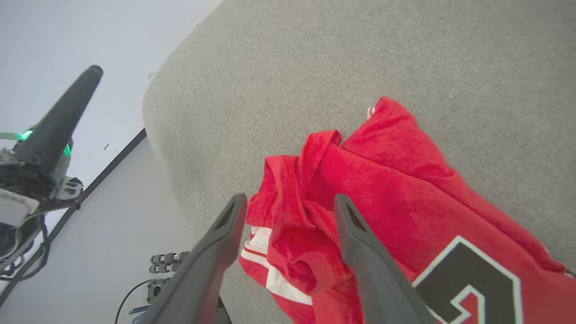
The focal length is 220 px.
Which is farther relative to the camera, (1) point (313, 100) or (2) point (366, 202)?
(1) point (313, 100)

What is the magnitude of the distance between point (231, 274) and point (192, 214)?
94 millimetres

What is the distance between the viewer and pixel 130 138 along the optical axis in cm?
89.6

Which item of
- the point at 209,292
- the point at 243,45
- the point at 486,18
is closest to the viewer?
the point at 209,292

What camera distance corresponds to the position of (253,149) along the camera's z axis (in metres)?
0.257

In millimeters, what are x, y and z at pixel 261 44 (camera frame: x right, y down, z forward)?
(-35, -160, 304)

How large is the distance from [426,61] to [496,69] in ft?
0.184

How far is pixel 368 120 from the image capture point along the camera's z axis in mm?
182

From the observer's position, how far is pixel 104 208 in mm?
857

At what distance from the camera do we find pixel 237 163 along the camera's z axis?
10.37 inches

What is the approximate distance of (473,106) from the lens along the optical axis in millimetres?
180

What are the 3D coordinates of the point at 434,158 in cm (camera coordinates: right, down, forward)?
(10.5, -0.2, 15.6)

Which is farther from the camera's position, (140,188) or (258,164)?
(140,188)

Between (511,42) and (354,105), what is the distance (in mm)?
148

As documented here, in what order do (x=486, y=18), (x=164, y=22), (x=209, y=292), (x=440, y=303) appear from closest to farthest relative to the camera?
(x=209, y=292) → (x=440, y=303) → (x=486, y=18) → (x=164, y=22)

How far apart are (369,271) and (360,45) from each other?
0.808 ft

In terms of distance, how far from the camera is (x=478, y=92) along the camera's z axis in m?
0.182

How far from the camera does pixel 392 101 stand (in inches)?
7.01

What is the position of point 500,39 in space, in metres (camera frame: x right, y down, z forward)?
(0.195, -0.111, 0.192)

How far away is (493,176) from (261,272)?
0.197 metres

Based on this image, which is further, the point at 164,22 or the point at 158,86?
the point at 164,22

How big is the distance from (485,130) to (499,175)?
0.038 meters

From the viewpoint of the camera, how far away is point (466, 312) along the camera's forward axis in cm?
10.9
